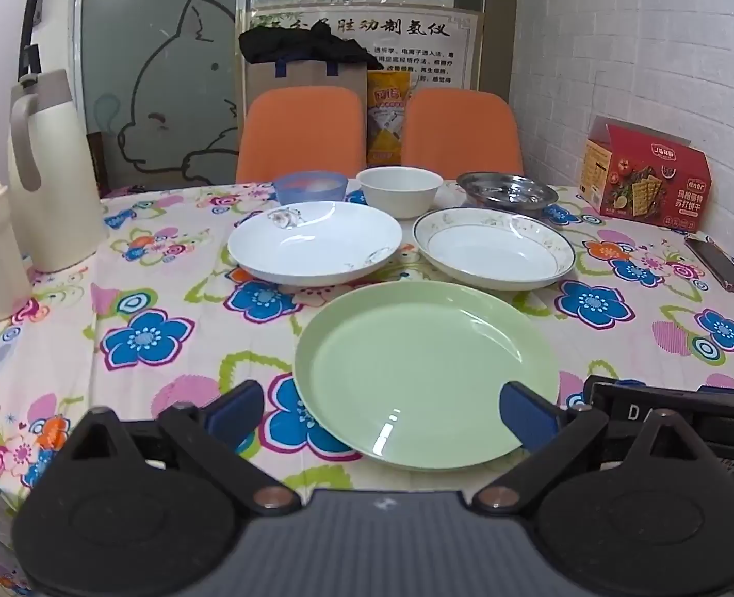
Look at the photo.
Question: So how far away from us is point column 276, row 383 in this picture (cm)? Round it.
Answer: 25 cm

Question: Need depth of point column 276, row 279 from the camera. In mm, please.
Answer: 320 mm

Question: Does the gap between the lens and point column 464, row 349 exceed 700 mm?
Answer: no

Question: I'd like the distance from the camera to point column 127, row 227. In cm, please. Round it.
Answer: 46 cm

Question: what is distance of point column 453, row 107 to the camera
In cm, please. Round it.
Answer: 98 cm

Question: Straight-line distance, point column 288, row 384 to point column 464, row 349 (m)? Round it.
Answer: 0.13 m

